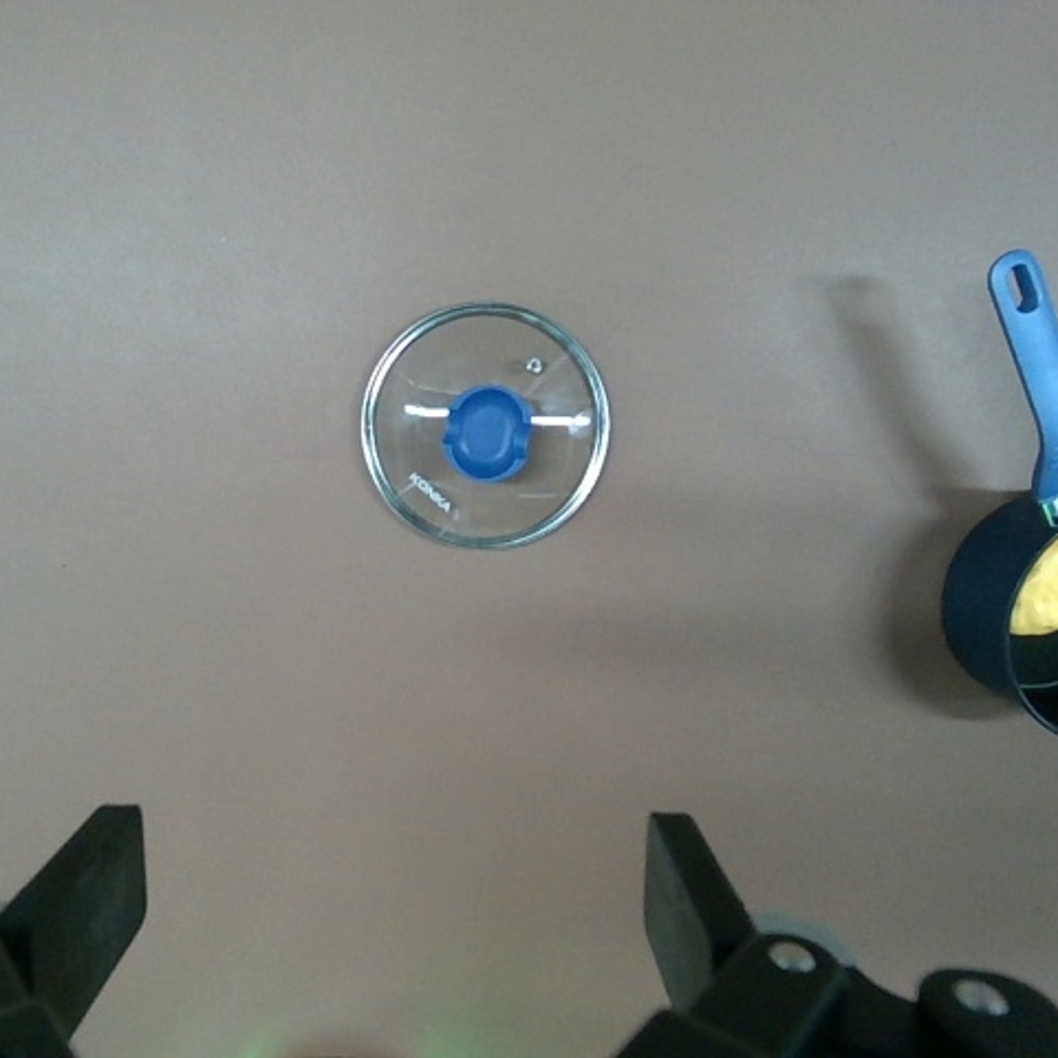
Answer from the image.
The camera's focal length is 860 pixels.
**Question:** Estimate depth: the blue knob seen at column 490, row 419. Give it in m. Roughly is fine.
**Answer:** 0.55 m

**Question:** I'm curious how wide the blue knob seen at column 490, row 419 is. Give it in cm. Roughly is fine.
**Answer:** 5 cm

